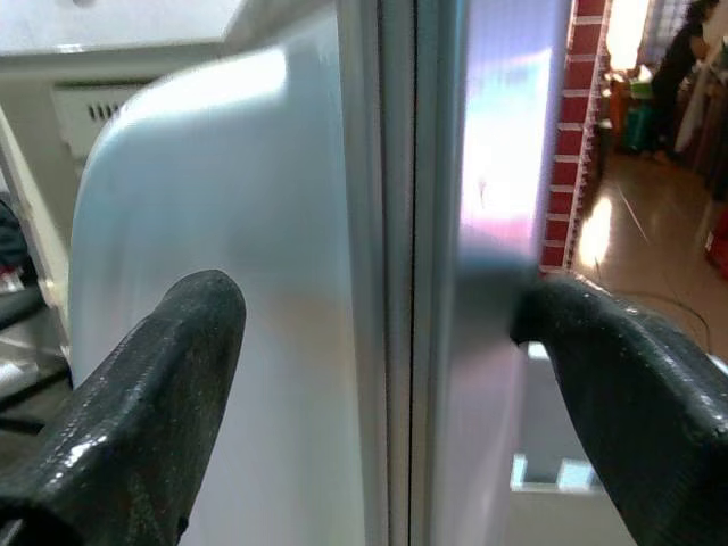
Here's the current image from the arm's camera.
Query: Could you estimate how far the surface at (x=700, y=444) is from the camera? Use a full sentence.
Result: Looking through the camera, the surface at (x=700, y=444) is about 0.058 meters away.
Query: What distance is there between the surface at (x=214, y=127) and the surface at (x=394, y=332)? Use a full sentence.
Result: A string stretched from the surface at (x=214, y=127) to the surface at (x=394, y=332) would measure 0.066 meters.
Query: How far off is the surface at (x=124, y=218) from whoever took this picture? Tell me briefly.
Result: The surface at (x=124, y=218) is at a depth of 0.126 meters.
Query: distance camera the surface at (x=259, y=193)
Use a full sentence.
Result: The picture puts the surface at (x=259, y=193) at a depth of 0.109 meters.
Query: Is the surface at (x=394, y=332) nearer to the camera than the surface at (x=679, y=402), or the other way round? Use a full sentence.
Result: Of the surface at (x=679, y=402) and the surface at (x=394, y=332), the camera is closer to the surface at (x=679, y=402).
Query: What depth does the camera see the surface at (x=214, y=127) at? Use a full sentence.
Result: Measured from the camera, the surface at (x=214, y=127) is 0.110 meters away.
Query: Checking: how far is the surface at (x=439, y=336) from my camera right now? Tell me briefly.
Result: The camera depth at the surface at (x=439, y=336) is 0.093 meters.
